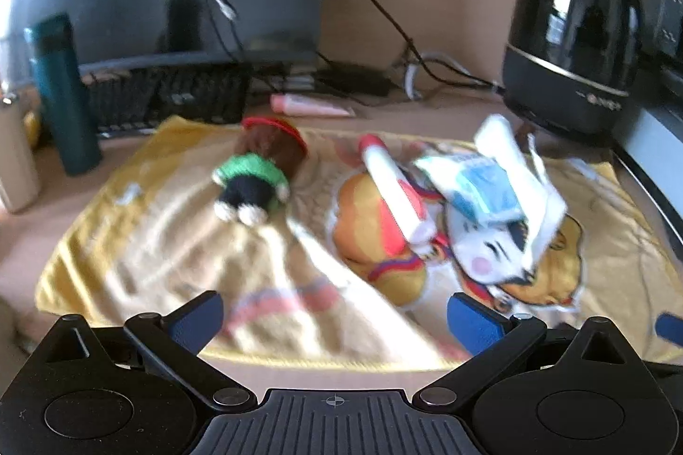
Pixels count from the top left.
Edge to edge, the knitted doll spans 6.9cm.
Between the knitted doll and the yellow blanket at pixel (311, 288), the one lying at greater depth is the knitted doll.
